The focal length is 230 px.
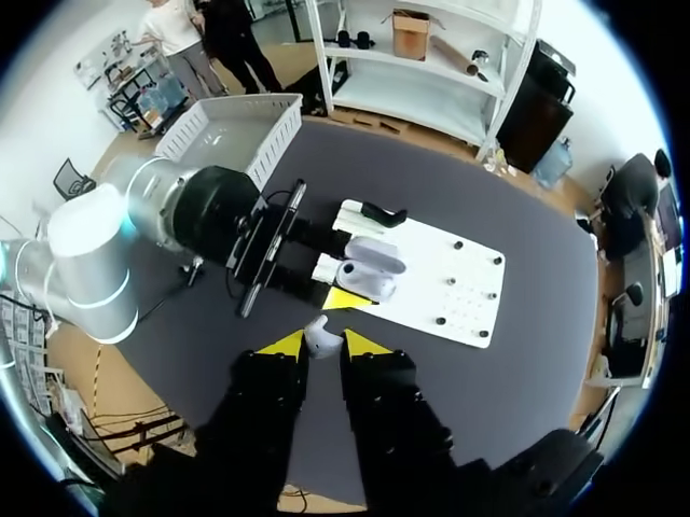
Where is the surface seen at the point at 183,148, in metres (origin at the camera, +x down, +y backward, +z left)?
(-0.269, -0.456, 0.383)

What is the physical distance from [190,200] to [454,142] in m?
1.669

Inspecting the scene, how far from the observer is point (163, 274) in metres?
0.355

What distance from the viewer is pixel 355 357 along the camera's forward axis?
0.083m

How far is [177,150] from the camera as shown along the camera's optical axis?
0.438 metres

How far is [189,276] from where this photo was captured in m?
0.344

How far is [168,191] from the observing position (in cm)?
16.4

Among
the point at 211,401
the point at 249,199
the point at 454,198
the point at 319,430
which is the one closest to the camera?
the point at 249,199

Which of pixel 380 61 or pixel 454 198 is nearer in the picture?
pixel 454 198

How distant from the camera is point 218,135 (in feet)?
1.537

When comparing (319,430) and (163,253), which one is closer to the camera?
(319,430)

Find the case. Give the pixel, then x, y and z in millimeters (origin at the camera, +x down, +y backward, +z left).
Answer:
(372, 268), at (13, -168, -30)

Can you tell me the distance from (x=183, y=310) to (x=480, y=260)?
1.651 ft

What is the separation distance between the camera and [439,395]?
10.00 inches

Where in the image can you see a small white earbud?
[319,339]

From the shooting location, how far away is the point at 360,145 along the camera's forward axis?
408 millimetres

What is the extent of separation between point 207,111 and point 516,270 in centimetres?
79.7

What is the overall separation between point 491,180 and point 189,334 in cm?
63.2

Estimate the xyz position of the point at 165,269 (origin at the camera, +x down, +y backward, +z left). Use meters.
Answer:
(0.036, -0.358, 0.323)
